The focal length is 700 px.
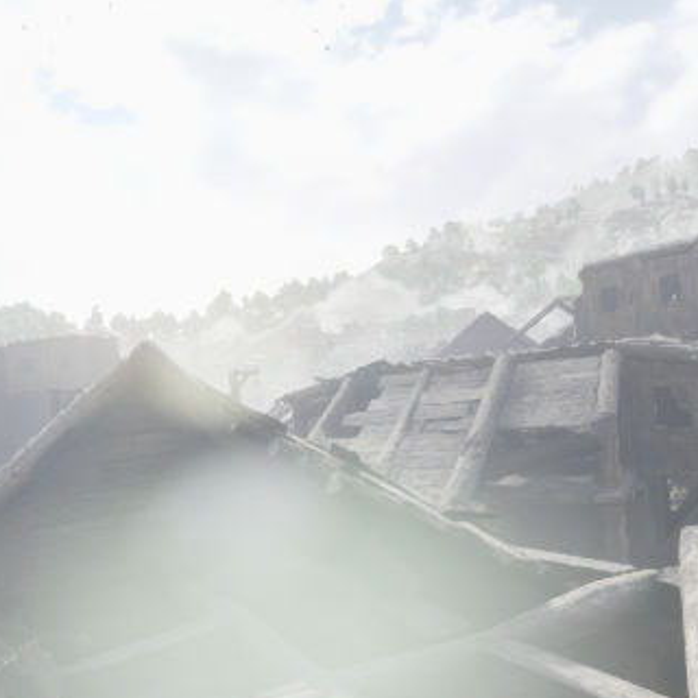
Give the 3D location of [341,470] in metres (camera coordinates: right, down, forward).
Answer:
(-0.11, 1.28, 7.18)

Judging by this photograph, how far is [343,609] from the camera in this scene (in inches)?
319

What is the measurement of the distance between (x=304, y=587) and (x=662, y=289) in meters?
21.8

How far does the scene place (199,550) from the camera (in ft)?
31.5

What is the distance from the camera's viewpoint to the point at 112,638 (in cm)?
869

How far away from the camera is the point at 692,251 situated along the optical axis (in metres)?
25.9

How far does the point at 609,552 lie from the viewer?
52.8ft

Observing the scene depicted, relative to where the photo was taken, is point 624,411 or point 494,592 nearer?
point 494,592

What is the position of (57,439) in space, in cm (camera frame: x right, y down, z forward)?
(-377, 118, 848)

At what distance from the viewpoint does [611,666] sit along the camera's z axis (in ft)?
27.2

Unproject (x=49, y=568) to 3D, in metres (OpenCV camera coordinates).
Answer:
(-3.97, 2.92, 8.46)

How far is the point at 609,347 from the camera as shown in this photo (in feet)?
60.1

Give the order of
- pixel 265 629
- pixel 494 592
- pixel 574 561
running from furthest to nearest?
pixel 494 592, pixel 574 561, pixel 265 629

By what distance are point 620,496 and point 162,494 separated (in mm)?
10239

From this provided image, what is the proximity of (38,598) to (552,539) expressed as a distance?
46.1 ft

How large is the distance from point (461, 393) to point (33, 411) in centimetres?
3297

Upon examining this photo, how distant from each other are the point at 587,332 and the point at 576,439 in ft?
45.8

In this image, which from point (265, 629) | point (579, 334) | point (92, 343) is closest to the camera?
point (265, 629)

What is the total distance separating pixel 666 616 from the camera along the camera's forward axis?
7.71m

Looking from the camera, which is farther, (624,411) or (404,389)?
(404,389)

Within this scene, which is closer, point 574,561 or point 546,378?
point 574,561

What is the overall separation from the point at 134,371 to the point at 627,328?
896 inches

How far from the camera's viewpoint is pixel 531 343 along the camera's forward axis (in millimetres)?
55383
